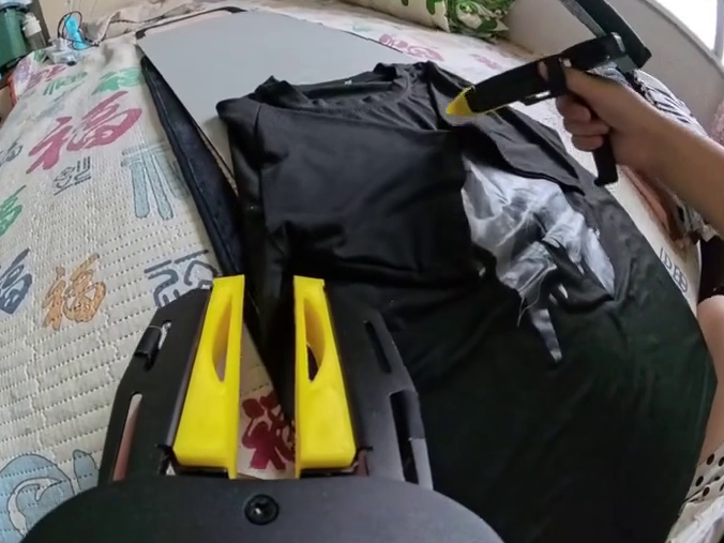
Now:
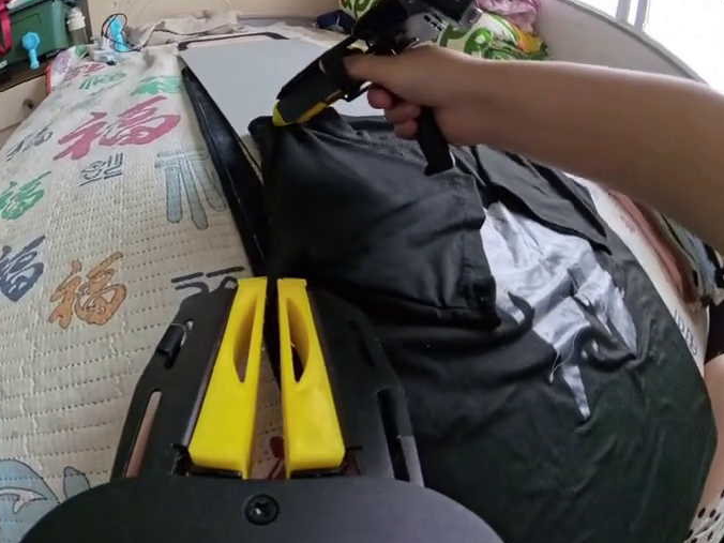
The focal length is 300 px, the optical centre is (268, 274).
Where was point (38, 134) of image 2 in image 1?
[8, 149]
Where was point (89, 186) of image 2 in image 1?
[62, 194]
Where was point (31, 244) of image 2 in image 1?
[18, 258]
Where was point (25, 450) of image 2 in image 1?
[38, 443]
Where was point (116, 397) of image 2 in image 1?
[108, 383]
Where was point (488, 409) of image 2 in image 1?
[447, 359]
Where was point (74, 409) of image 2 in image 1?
[75, 399]
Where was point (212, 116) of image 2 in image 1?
[170, 104]
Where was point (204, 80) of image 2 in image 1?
[161, 68]
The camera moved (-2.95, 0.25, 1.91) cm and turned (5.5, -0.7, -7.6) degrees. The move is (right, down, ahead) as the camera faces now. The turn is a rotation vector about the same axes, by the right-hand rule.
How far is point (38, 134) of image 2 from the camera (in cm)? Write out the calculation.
In image 1: (8, 149)
Lens distortion: too large to triangulate
Depth by eye: about 51.2 cm
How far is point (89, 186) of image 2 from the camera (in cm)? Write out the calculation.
In image 1: (62, 194)
Lens distortion: too large to triangulate
Depth by eye: about 34.4 cm
